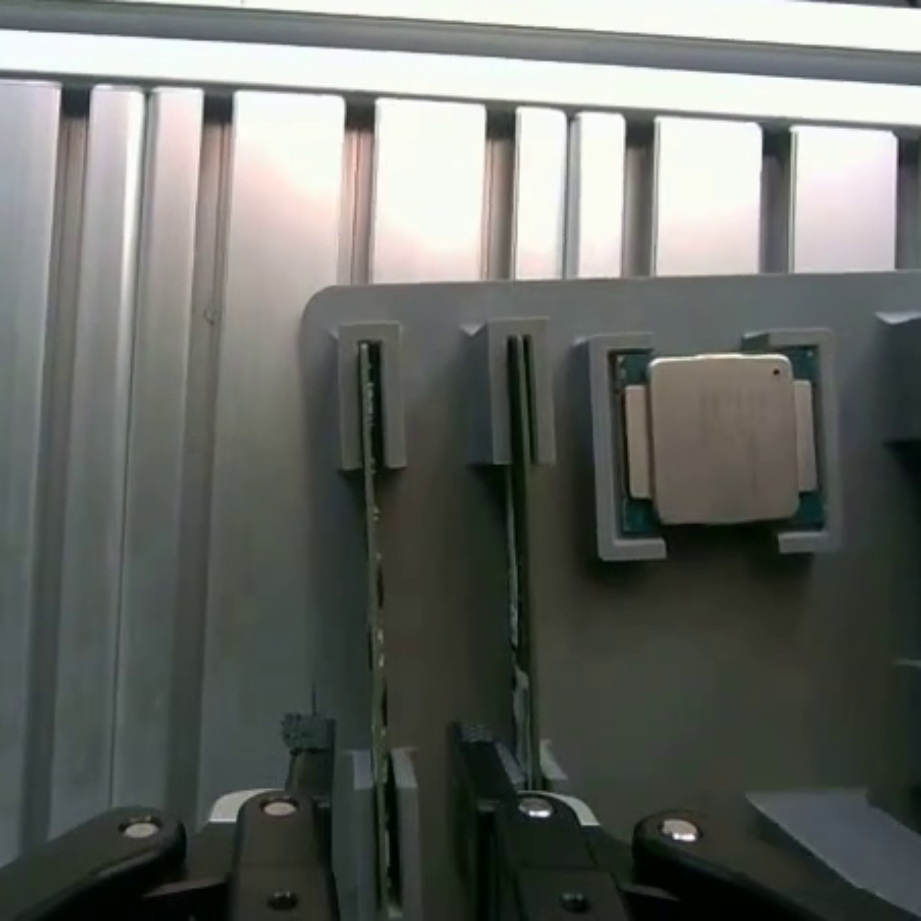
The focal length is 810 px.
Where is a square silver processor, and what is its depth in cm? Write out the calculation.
Location: (724, 430)
Endpoints: (723, 355), (723, 522)
Size in pixels = 522 - 355 = 167 px
Actual size ≈ 4.2 cm
Distance from the camera = focal length * actual size / size in pixels = 810 * 4.2 / 167 = 20.4 cm
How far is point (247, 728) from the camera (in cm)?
21.7
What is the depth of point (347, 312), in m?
0.216
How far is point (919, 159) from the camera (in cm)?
23.2
